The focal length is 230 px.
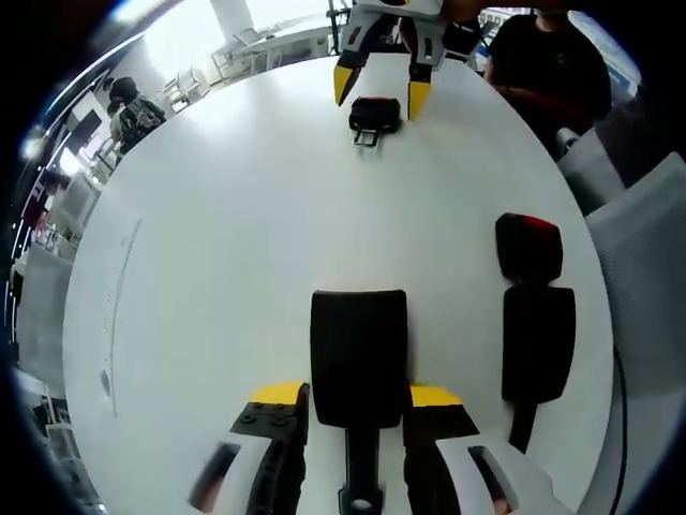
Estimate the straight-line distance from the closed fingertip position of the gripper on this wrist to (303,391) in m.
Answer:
0.032

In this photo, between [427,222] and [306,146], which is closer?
[427,222]

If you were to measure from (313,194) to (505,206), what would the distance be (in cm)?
16.7

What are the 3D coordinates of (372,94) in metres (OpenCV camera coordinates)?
(0.026, -0.239, 0.237)

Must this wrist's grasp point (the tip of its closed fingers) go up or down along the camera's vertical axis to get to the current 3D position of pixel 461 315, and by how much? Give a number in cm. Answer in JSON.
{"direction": "up", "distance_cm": 3.0}

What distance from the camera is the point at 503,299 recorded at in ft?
0.442

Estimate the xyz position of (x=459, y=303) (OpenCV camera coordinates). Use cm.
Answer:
(7.1, 2.0, 13.9)

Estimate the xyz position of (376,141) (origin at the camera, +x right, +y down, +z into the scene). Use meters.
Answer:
(0.023, -0.127, 0.192)

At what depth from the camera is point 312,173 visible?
19.1cm

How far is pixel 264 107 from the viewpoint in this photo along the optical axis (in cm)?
26.0

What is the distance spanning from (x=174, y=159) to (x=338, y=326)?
1.297 feet

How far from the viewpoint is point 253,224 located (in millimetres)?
179

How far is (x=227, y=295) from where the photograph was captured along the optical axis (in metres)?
0.160

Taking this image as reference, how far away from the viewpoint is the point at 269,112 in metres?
0.251

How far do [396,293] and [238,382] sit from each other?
12.8 centimetres

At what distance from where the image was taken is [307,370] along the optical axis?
0.135 metres

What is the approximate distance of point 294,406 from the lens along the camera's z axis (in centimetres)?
8.4

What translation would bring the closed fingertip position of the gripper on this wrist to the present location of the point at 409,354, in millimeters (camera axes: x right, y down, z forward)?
(32, -8, 16)

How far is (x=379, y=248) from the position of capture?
0.158 meters

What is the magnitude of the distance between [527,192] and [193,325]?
1.079 ft

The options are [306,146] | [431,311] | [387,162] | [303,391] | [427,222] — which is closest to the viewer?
[303,391]

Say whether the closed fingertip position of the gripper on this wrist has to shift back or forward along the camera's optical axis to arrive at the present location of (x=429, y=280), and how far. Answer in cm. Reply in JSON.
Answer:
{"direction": "forward", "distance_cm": 3.1}

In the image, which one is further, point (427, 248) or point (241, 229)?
point (241, 229)

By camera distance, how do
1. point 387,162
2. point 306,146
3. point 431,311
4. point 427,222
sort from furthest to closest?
point 306,146 → point 387,162 → point 427,222 → point 431,311

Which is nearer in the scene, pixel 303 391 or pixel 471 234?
pixel 303 391

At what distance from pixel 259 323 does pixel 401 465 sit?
0.139m

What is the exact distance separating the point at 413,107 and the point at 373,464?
0.294 meters
